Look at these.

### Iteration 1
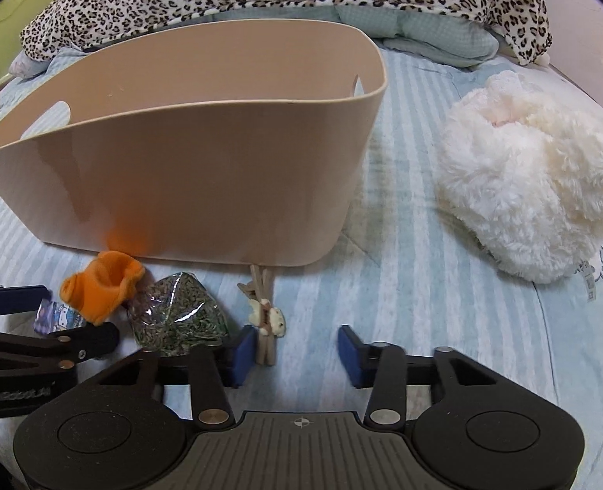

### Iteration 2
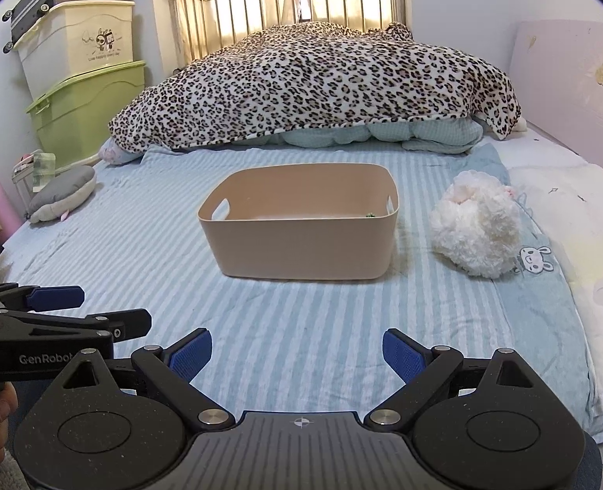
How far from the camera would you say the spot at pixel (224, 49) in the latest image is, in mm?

1532 mm.

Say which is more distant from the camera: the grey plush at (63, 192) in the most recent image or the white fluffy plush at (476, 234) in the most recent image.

The grey plush.

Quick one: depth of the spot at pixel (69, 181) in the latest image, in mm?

754 mm.

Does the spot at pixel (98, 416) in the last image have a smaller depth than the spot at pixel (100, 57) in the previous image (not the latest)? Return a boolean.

True

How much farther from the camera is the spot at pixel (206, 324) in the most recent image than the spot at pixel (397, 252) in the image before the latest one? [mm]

191 mm.

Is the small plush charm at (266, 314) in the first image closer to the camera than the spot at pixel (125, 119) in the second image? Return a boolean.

True

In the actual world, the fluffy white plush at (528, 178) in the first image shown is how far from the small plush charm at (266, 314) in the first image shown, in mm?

197 mm.

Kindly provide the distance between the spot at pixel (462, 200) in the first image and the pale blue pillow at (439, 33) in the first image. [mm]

568 mm.

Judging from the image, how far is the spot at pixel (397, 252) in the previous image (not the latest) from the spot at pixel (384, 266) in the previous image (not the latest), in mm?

16 mm.

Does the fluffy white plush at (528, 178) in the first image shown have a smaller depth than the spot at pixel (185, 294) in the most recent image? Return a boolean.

True

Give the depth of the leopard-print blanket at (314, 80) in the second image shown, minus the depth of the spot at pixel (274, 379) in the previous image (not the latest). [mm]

652 mm.

